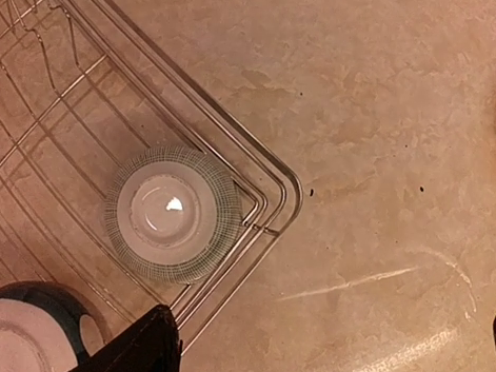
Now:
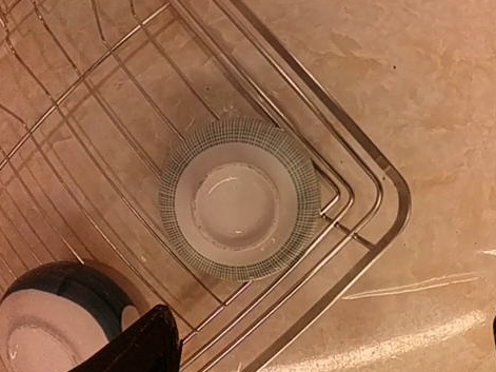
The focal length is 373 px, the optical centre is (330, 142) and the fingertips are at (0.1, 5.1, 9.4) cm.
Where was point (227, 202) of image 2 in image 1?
[157, 207]
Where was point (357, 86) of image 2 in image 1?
[269, 113]
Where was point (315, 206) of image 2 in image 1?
[233, 210]
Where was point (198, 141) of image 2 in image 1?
[133, 163]
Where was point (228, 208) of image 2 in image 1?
[158, 211]
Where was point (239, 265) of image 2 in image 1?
[173, 263]
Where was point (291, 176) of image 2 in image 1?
[209, 185]
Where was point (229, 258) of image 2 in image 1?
[162, 256]
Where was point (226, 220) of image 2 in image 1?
[157, 222]
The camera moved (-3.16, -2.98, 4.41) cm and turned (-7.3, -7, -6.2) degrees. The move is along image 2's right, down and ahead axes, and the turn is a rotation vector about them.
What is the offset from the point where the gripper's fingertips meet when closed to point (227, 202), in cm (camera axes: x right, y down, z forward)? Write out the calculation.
Same point in image 1: (157, 207)
Lens distortion: large, but it has little effect on this depth
Corrected for the turn = (157, 207) rotated by (7.3, 7, 6.2) degrees = (208, 141)
Shift in y = 141 - 202 = -61 px
Pixels from centre = 141 - 142 = -1 px
Depth = (focal length * move down - pixels from centre * move ahead) / shift = (373 * (-2.98) - (-1) * 4.41) / (-61) = (-1111.54 - (-4.41)) / (-61) = -1107.13 / (-61) = 18.1 cm
Right of the camera ≈ -5.2 cm
Down from the camera ≈ 3.1 cm
From the fingertips = (right, down, depth) - fingertips = (-5.2, 3.1, 18.1) - (0.1, 5.1, 9.4) = (-5.3, -2.0, 8.7) cm
If I closed now, would that point be between the fingertips? no
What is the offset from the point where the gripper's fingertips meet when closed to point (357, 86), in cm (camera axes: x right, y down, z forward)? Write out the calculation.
Same point in image 1: (269, 113)
Lens distortion: small
Corrected for the turn = (269, 113) rotated by (7.3, 7, 6.2) degrees = (320, 61)
Shift in x = 320 - 357 = -37 px
Pixels from centre = 320 - 330 = -10 px
Depth = (focal length * move right - pixels from centre * move ahead) / shift = (373 * (-3.16) - (-10) * 4.41) / (-37) = (-1178.68 - (-44.1)) / (-37) = -1134.58 / (-37) = 30.7 cm
Right of the camera = (x - centre x) * depth / focal length = (357 - 330) * 30.7 / 373 = 2.2 cm
Down from the camera = (y - centre y) * depth / focal length = (86 - 142) * 30.7 / 373 = -4.6 cm
From the fingertips = (right, down, depth) - fingertips = (2.2, -4.6, 30.7) - (0.1, 5.1, 9.4) = (2.1, -9.7, 21.3) cm
If I closed now, would that point be between the fingertips? no
